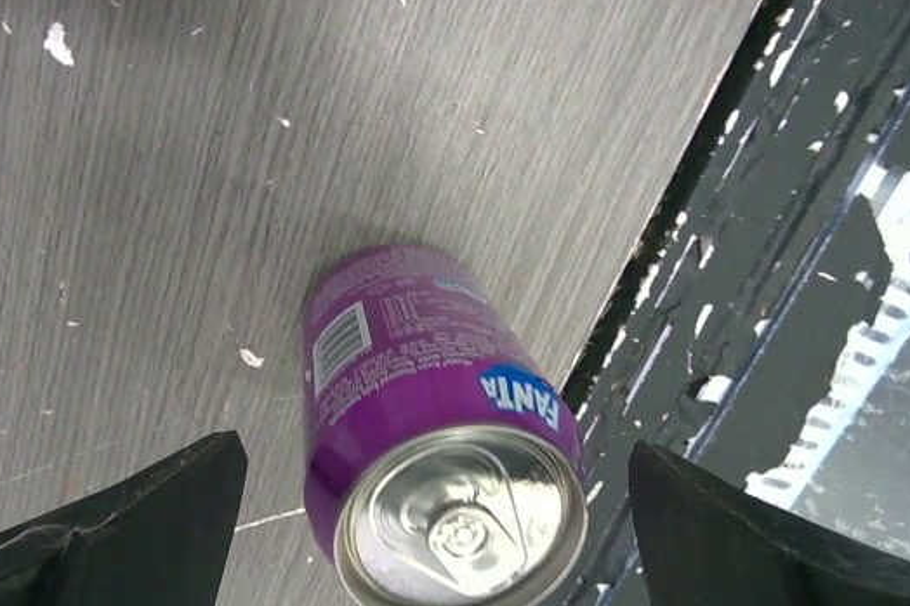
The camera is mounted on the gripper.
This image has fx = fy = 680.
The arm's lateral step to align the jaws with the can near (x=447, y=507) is 0.1in right.
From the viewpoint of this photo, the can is 5.4in away.
